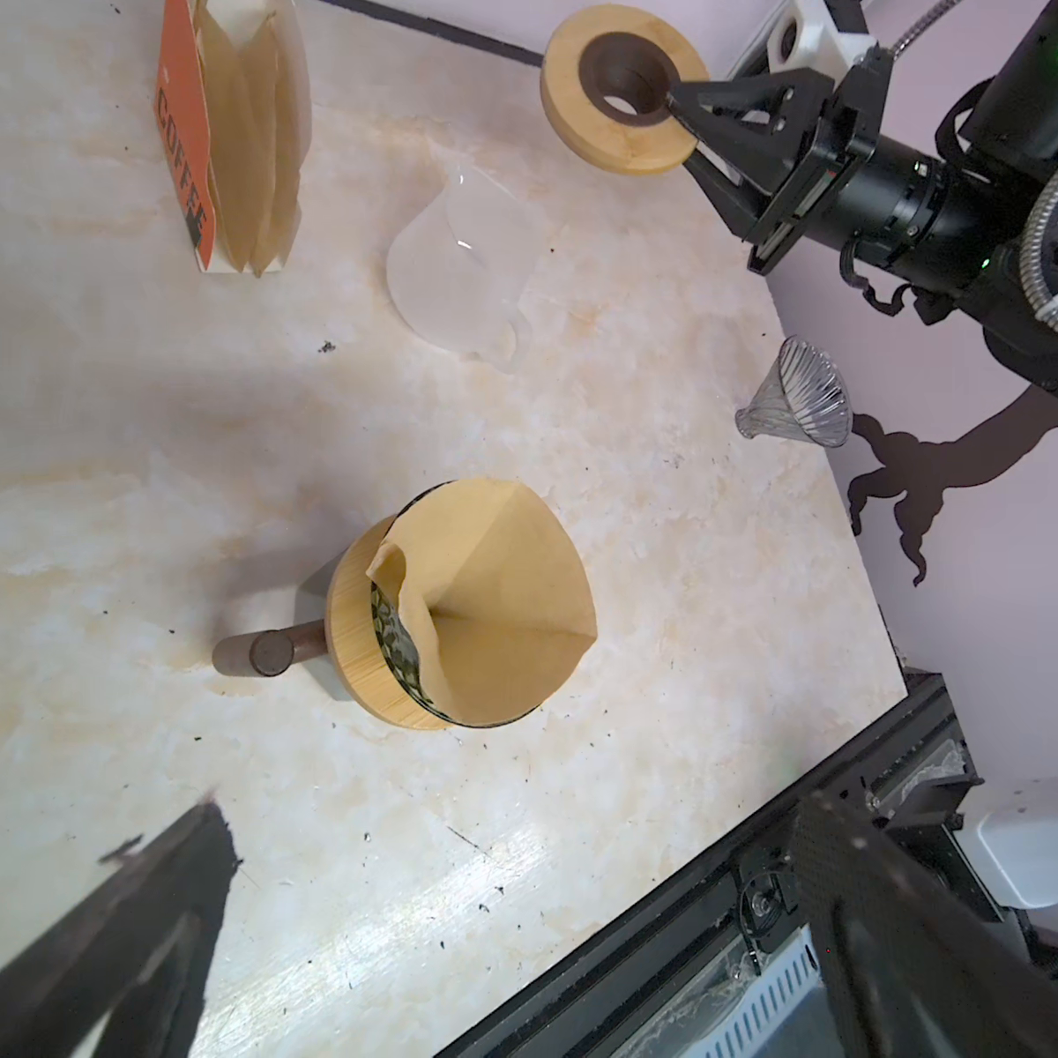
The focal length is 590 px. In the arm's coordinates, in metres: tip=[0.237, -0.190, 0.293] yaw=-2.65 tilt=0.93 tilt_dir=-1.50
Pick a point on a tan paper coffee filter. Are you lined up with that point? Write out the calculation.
Tan paper coffee filter: at (474, 570)
Going straight down, the gripper lands at: (255, 771)
Error right in the image ≈ 0.072 m
Error up in the image ≈ 0.086 m
Image right, in the arm's axes = (cos(yaw), sin(yaw)) = (cos(-2.65), sin(-2.65)) = (-0.882, -0.472)
Image up, in the arm's axes = (-sin(yaw), cos(yaw)) = (0.472, -0.882)
Move = error right × image right + error up × image up = 0.072 × (-0.882, -0.472) + 0.086 × (0.472, -0.882) = (-0.023, -0.110) m
Goal = tip + move = (0.237, -0.190) + (-0.023, -0.110) = (0.214, -0.300) m
Length of the move = √((-0.023)² + (-0.110)²) = 0.112 m
Lined up (within 0.02 m)? 0.112 ≥ 0.02, so no
